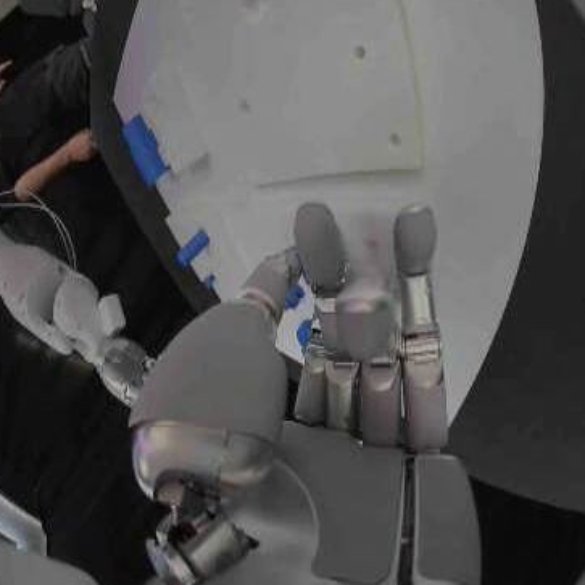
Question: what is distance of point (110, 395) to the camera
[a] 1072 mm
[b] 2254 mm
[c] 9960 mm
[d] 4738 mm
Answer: a

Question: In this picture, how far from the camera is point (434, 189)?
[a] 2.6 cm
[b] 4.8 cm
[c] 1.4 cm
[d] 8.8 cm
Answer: d

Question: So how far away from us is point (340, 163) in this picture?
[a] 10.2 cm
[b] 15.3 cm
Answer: a

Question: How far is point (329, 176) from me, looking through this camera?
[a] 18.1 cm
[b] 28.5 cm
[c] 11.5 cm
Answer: c

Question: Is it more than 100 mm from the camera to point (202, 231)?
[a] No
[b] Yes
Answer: b

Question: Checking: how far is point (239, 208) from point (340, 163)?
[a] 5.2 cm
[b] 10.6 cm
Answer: b

